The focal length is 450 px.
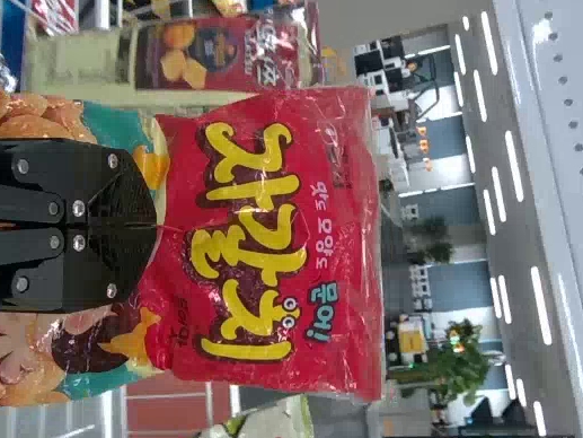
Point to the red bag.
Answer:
(255, 238)

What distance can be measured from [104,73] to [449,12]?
7.679ft

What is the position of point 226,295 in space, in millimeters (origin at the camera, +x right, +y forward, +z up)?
(-28, 192, -33)

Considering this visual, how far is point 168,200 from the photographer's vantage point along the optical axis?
0.20m

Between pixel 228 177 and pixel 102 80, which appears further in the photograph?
pixel 102 80

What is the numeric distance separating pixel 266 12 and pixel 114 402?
1.076ft

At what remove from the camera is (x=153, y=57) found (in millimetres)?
313

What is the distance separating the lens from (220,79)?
1.032ft

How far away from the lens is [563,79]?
0.28m

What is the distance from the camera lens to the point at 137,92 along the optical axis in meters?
0.31

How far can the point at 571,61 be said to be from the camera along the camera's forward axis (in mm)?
275

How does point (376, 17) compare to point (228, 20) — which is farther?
point (376, 17)

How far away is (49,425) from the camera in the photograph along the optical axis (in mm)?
311

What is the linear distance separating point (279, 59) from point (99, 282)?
0.23m

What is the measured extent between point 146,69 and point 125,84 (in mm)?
17

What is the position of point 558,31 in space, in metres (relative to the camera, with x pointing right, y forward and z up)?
(0.173, 0.281, 0.122)

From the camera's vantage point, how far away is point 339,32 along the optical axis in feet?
7.45

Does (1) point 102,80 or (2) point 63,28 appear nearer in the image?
(1) point 102,80
